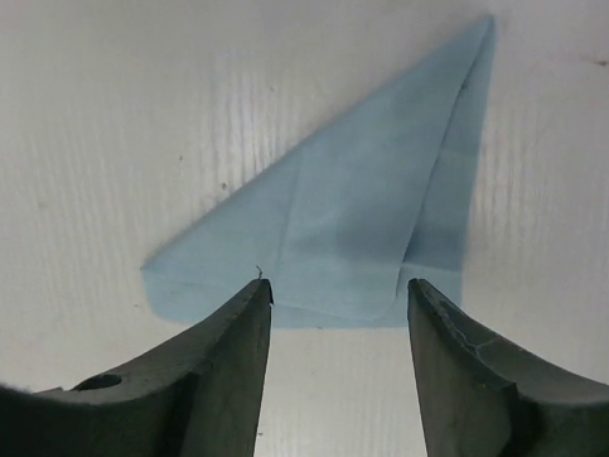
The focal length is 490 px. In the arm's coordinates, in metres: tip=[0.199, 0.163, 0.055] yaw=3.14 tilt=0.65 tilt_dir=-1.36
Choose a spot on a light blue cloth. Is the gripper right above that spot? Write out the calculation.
Light blue cloth: pixel (361, 212)
Where the gripper would land: (359, 244)
Gap right in the image ≈ 0.000 m
Gap up in the image ≈ 0.013 m
Image right, in the arm's axes = (cos(yaw), sin(yaw)) = (cos(3.14), sin(3.14)) = (-1.000, 0.002)
Image up, in the arm's axes = (-sin(yaw), cos(yaw)) = (-0.002, -1.000)
Move = gap right · image right + gap up · image up = 0.000 · (-1.000, 0.002) + 0.013 · (-0.002, -1.000) = (0.000, -0.013) m
Goal = tip + move = (0.199, 0.163) + (0.000, -0.013) = (0.199, 0.150) m
Distance to move = √(0.000² + (-0.013)²) = 0.013 m
Lined up (within 0.02 m)? 0.013 < 0.02, so yes
